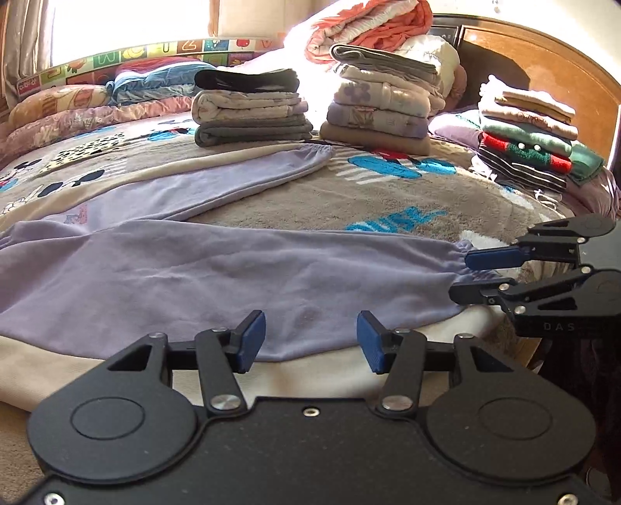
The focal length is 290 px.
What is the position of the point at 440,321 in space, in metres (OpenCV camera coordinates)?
(0.091, 0.050, 0.187)

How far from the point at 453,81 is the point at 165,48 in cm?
151.7

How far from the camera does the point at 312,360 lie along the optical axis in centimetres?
15.9

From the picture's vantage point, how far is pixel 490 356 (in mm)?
73

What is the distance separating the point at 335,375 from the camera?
15.1 cm

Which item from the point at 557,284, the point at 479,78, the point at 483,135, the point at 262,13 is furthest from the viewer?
the point at 262,13

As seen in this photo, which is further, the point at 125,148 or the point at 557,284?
the point at 125,148

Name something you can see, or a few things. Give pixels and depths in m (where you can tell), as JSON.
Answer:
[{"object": "cream underside", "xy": [310, 378], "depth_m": 0.148}, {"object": "wooden headboard", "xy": [543, 70]}]

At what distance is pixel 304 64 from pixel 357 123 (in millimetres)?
574

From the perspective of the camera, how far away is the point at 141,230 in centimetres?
22.2

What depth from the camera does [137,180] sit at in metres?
0.346

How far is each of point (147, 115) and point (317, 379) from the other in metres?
1.274

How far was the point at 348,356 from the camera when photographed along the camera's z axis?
163 mm

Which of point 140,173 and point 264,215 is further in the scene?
point 140,173

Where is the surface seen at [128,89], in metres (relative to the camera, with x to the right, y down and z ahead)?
(-0.801, -0.701, 0.928)

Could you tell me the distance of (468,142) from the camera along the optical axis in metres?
0.688

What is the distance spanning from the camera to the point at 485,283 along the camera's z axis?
7.13 inches

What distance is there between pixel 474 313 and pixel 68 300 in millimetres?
307
